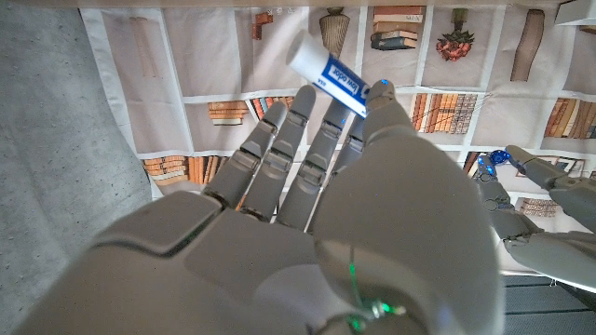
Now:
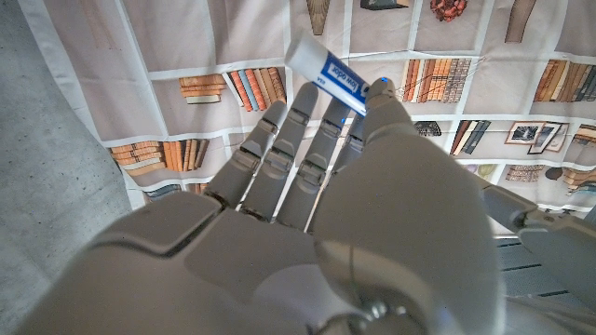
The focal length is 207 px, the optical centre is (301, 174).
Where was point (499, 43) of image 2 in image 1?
[505, 81]
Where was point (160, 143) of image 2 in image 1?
[186, 158]
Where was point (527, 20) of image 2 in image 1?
[532, 61]
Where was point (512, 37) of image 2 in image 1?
[518, 76]
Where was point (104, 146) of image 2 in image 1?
[139, 158]
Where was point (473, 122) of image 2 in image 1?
[482, 153]
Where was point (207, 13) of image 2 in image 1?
[236, 50]
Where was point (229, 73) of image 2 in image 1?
[251, 100]
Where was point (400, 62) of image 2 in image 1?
[408, 96]
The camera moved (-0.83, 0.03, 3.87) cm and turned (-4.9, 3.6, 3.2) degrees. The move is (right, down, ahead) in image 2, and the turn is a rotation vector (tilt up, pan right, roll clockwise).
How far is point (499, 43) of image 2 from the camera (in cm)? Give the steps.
In image 1: (505, 81)
Lens distortion: small, but non-square pixels can throw off triangulation
Depth by eye ≈ 54.9 cm
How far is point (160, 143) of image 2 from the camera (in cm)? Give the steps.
In image 1: (186, 158)
Lens distortion: small
Without the rotation = (186, 158) rotated by (4.9, -3.6, -3.2) degrees = (166, 146)
Disparity in x = 166 − 160 = 6 px, too small to triangulate
Depth by eye ≈ 61.8 cm
